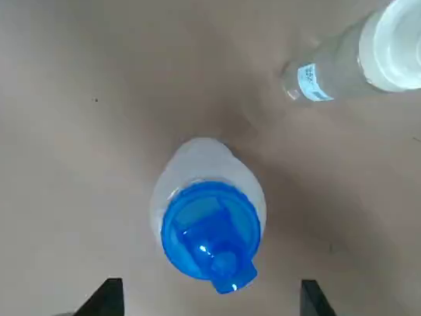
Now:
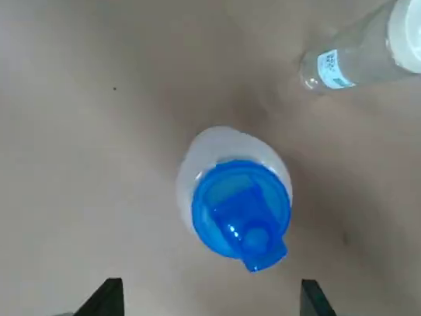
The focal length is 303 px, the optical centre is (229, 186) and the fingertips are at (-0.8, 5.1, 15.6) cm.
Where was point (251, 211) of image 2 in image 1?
[220, 233]
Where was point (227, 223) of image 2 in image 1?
[196, 245]
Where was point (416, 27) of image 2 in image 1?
[384, 48]
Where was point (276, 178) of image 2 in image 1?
[247, 200]
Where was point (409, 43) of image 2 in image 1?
[378, 63]
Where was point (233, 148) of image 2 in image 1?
[206, 168]
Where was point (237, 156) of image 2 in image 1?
[209, 177]
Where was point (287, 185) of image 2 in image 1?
[259, 207]
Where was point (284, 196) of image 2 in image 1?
[254, 219]
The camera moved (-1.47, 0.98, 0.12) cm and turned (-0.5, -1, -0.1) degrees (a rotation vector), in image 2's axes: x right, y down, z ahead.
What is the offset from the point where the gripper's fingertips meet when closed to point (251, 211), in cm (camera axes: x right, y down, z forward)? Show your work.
In image 1: (220, 233)
Lens distortion: small
With the camera's turn undone = (220, 233) rotated by (0.5, 1, 0.1) degrees = (225, 230)
Parallax in x = 225 - 251 = -26 px
Pixels from centre = 225 - 229 = -4 px
Depth = (focal length * move right - pixels from centre * move ahead) / parallax = (303 * (-1.47) - (-4) * 0.12) / (-26) = (-445.41 - (-0.48)) / (-26) = -444.93 / (-26) = 17.1 cm
Right of the camera = (x - centre x) * depth / focal length = (251 - 229) * 17.1 / 303 = 1.2 cm
Down from the camera = (y - centre y) * depth / focal length = (211 - 186) * 17.1 / 303 = 1.4 cm
Offset = (right, down, depth) - fingertips = (1.2, 1.4, 17.1) - (-0.8, 5.1, 15.6) = (2.0, -3.7, 1.5) cm
Is that point where the fingertips would close? no
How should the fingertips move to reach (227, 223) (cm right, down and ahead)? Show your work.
In image 1: (196, 245)
Lens distortion: small
With the camera's turn undone = (196, 245) rotated by (0.5, 1, 0.1) degrees = (201, 242)
Parallax in x = 201 - 227 = -26 px
Pixels from centre = 201 - 229 = -28 px
Depth = (focal length * move right - pixels from centre * move ahead) / parallax = (303 * (-1.47) - (-28) * 0.12) / (-26) = (-445.41 - (-3.36)) / (-26) = -442.05 / (-26) = 17.0 cm
Right of the camera = (x - centre x) * depth / focal length = (227 - 229) * 17.0 / 303 = -0.1 cm
Down from the camera = (y - centre y) * depth / focal length = (223 - 186) * 17.0 / 303 = 2.1 cm
Offset = (right, down, depth) - fingertips = (-0.1, 2.1, 17.0) - (-0.8, 5.1, 15.6) = (0.7, -3.0, 1.4) cm
Is that point where the fingertips would close? no
